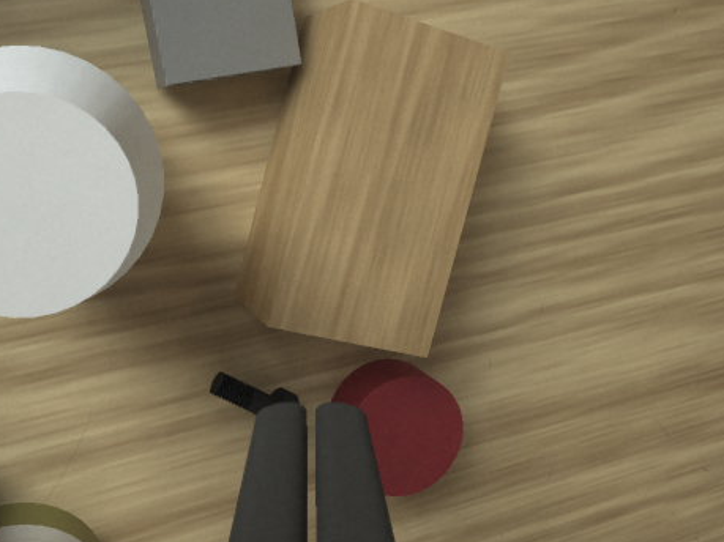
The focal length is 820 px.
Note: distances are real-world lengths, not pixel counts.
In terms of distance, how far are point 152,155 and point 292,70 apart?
0.120 metres

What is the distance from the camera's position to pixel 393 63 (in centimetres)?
22.5

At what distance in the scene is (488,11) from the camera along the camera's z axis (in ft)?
0.919

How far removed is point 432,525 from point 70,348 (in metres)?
0.148

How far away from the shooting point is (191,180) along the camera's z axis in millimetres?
254

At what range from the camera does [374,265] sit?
9.22 inches

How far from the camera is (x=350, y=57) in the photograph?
0.221m

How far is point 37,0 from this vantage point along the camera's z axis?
229mm

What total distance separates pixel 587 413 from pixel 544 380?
0.025m

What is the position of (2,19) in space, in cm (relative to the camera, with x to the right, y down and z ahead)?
(-10.3, -7.2, 22.6)

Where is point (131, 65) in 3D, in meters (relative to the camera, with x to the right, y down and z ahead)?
(-0.069, -0.062, 0.241)

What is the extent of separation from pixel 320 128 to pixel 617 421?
18.3 centimetres

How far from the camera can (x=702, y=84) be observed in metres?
0.317

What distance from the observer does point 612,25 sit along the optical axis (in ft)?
0.979
